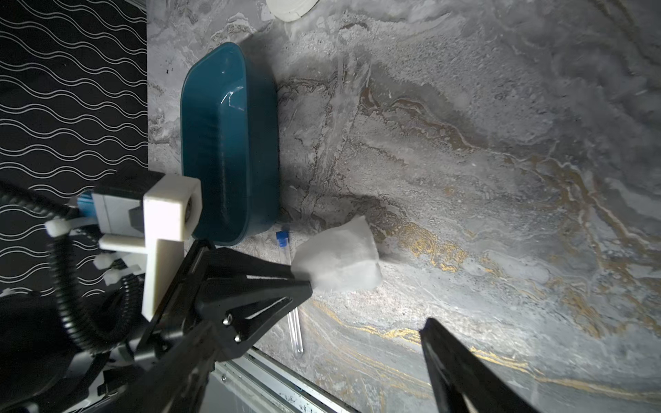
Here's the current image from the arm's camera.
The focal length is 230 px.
**Please give the horizontal and the vertical move that line up the jaws with the glossy teal tray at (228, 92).**
6.2 inches left; 2.7 inches up

**Robot, how far forward along the gripper's axis is the blue cap at (283, 234) from your fingertips?**
around 8.1 inches

**Left or right: which way must the jaws travel to line up with the white tissue?**
right

**Distance the end effector must still advance to draw even with the glossy teal tray?**
around 14.1 inches

**Must the end effector translate rightward to align with the blue cap at (283, 234)?**
no

**If the hand keeps moving straight where it points, how far until the fingertips are level with the white tissue?**
around 3.5 inches

